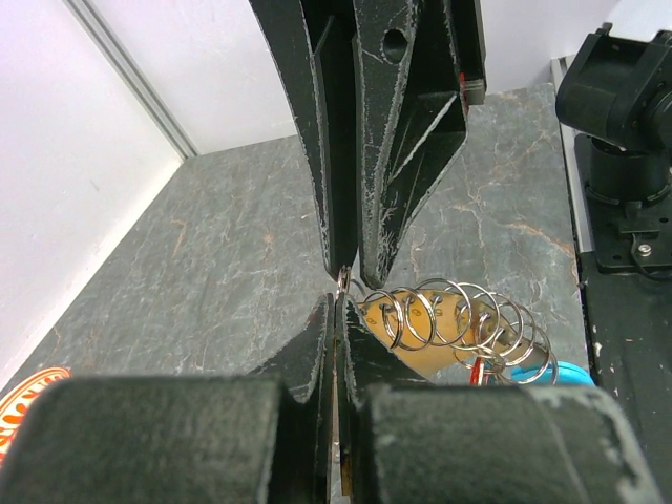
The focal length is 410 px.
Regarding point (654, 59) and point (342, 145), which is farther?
point (654, 59)

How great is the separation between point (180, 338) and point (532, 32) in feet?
2.082

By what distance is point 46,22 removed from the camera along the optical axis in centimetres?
66.7

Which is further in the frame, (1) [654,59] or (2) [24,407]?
(2) [24,407]

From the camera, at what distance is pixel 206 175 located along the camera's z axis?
30.53 inches

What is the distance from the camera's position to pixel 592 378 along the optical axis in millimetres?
300

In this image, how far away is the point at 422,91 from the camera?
0.157 meters

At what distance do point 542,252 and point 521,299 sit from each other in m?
0.057

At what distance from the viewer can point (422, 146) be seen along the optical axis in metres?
0.172

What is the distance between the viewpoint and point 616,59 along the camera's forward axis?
11.89 inches

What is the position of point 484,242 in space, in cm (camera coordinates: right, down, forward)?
(14.6, -1.2, 42.3)

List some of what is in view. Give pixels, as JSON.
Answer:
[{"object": "yellowish tag", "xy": [419, 354]}]

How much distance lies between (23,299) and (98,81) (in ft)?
1.327

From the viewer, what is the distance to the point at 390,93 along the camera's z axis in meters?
0.127

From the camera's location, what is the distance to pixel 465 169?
1.673ft

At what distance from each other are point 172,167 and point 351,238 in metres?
0.813

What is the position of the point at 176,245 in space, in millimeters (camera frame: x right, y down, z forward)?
(-259, -13, 644)

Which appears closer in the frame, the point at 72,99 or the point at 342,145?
the point at 342,145
